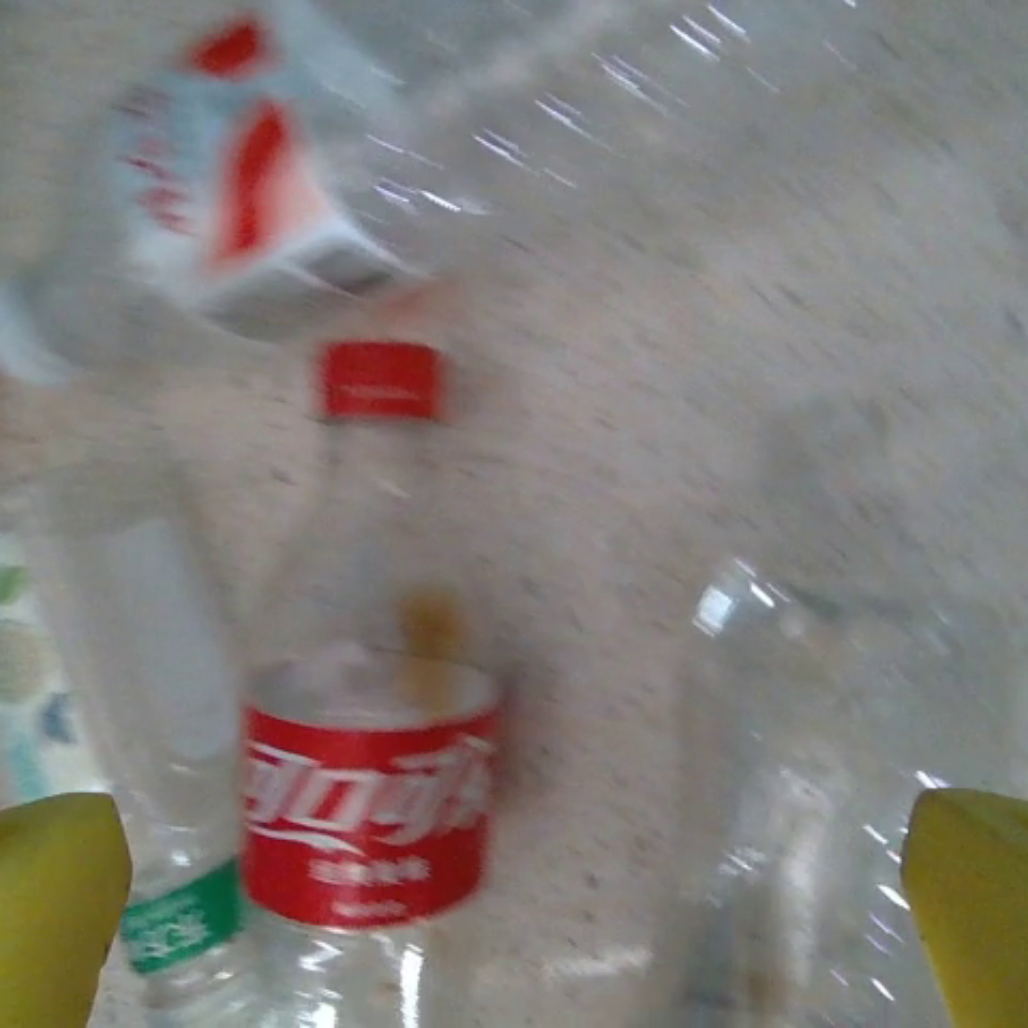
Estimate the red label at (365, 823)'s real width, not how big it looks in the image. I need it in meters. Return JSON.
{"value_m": 0.055}
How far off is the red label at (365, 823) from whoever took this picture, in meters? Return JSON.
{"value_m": 0.178}
